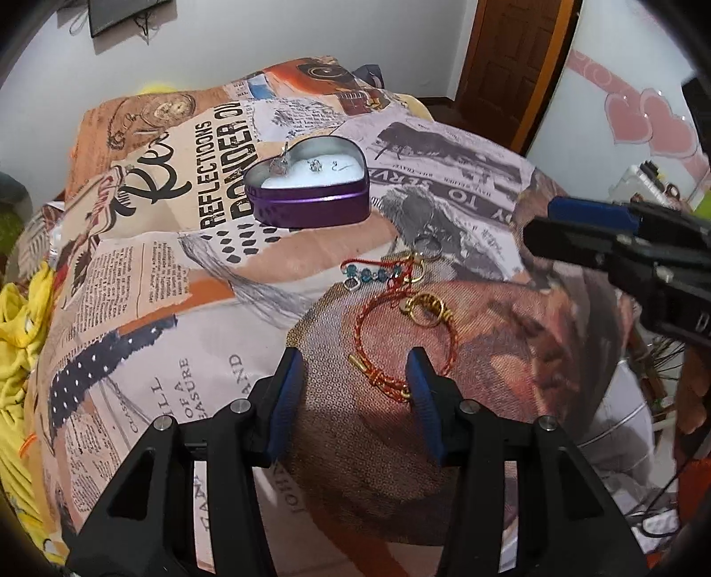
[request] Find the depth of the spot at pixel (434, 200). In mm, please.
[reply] 208 mm
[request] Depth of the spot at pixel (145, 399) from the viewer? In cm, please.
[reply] 10 cm
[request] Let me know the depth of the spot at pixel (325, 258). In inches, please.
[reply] 7 in
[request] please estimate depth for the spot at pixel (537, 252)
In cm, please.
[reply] 10 cm
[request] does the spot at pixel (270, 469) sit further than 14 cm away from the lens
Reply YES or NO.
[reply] NO
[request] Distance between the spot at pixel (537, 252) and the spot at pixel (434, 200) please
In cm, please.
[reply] 12 cm
